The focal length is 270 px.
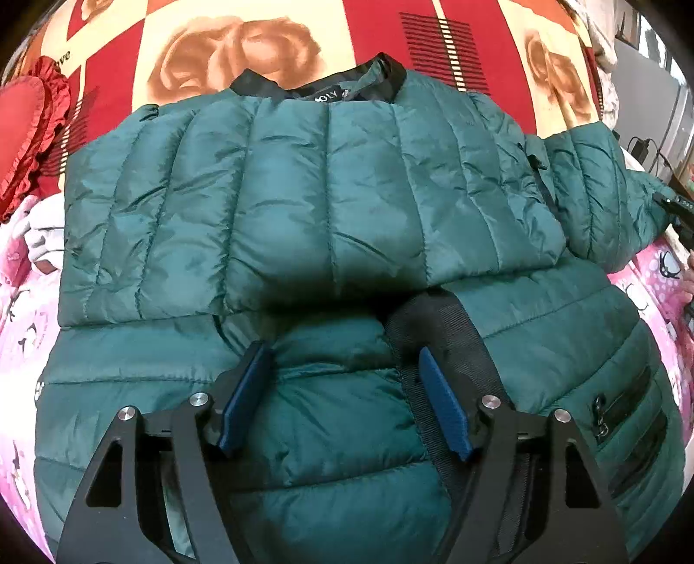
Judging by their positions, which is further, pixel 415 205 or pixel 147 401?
pixel 415 205

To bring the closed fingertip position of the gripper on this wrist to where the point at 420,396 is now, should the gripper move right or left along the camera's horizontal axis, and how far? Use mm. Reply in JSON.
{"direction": "right", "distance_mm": 30}

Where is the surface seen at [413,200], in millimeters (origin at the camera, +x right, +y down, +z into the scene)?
(38, -46, 139)

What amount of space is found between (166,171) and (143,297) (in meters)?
0.078

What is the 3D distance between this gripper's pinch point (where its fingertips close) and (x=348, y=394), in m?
0.036

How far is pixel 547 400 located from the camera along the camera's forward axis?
0.088m

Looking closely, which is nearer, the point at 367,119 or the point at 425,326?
the point at 425,326

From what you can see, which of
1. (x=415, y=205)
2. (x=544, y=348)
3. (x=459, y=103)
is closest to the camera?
(x=544, y=348)

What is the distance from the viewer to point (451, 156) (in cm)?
16.3

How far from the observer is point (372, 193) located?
13.4 centimetres

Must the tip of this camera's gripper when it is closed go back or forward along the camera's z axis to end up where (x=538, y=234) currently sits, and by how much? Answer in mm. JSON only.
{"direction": "forward", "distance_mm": 27}

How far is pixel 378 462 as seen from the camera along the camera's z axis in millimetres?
78

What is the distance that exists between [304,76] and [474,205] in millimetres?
223

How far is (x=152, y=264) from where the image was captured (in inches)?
4.47

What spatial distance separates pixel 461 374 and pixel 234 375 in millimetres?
80

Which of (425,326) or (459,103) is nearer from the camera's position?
(425,326)

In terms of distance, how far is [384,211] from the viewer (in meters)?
0.131

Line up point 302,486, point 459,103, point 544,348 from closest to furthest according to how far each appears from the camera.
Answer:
point 302,486, point 544,348, point 459,103

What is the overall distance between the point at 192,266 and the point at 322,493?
0.367 ft

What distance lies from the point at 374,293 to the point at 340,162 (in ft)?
0.247

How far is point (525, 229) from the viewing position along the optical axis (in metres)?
0.161

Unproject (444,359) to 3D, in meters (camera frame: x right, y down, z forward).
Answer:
(0.038, 0.028, 0.094)

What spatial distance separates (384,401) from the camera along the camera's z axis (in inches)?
3.72

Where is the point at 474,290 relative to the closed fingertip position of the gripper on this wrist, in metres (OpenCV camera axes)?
(0.070, -0.032, 0.000)

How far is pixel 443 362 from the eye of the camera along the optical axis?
3.61 inches

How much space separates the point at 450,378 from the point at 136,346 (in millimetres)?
136

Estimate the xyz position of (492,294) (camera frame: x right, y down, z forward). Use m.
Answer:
(0.080, 0.005, 0.129)
